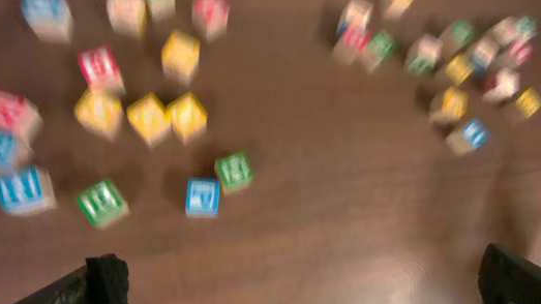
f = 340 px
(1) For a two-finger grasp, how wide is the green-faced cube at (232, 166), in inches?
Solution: That'd be about 1.3 in.
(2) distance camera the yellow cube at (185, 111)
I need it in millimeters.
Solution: Roughly 346 mm.
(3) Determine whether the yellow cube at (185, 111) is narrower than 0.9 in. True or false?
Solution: false
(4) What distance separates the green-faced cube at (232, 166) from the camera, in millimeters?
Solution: The camera is 346 mm from the green-faced cube at (232, 166).
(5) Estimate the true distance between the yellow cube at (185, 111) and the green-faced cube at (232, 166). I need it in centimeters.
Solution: 7.5 cm
